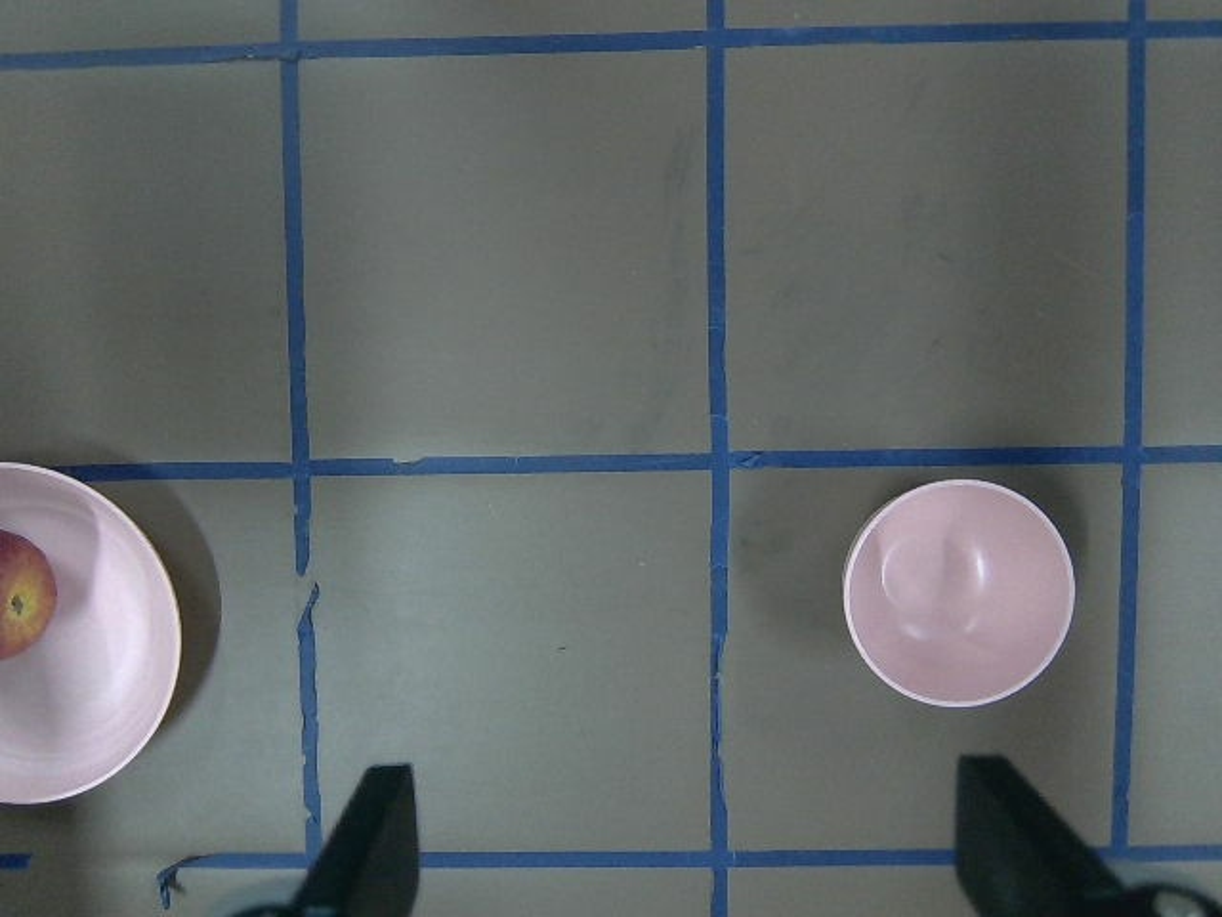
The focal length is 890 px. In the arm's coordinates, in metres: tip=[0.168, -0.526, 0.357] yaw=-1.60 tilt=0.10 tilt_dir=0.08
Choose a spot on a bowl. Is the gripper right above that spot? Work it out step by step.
Bowl: pixel (961, 593)
Where the gripper would land: (649, 559)
Gap right in the picture ≈ 0.180 m
Gap up in the picture ≈ -0.023 m
Picture right, in the arm's axes = (cos(yaw), sin(yaw)) = (cos(-1.60), sin(-1.60)) = (-0.029, -1.000)
Picture up, in the arm's axes = (-sin(yaw), cos(yaw)) = (1.000, -0.029)
Move = gap right * picture right + gap up * picture up = 0.180 * (-0.029, -1.000) + (-0.023) * (1.000, -0.029) = (-0.028, -0.179) m
Goal = tip + move = (0.168, -0.526) + (-0.028, -0.179) = (0.140, -0.705) m
Distance to move = sqrt((-0.028)^2 + (-0.179)^2) = 0.181 m
Lined up (within 0.02 m)? 0.181 >= 0.02, so no
